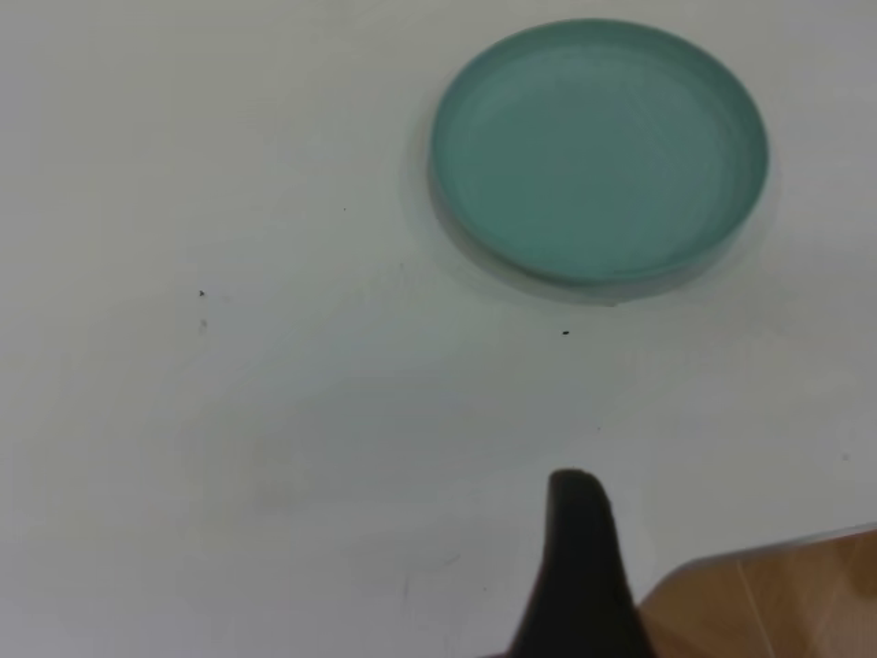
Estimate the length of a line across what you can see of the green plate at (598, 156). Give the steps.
Real size ≈ 20.3 cm
Opposite edges: (432, 151), (768, 151)
Apparent size = 768 - 432 = 336 px
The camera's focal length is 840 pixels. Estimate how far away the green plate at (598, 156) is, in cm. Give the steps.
Depth = focal length × real size / apparent size = 840 × 20.3 / 336 = 50.8 cm
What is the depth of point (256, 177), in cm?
53.4
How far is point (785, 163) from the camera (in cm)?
52.0
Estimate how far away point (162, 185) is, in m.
0.534
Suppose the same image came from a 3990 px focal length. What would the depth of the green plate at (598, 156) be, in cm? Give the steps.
Depth = focal length × real size / apparent size = 3990 × 20.3 / 336 = 241.1 cm
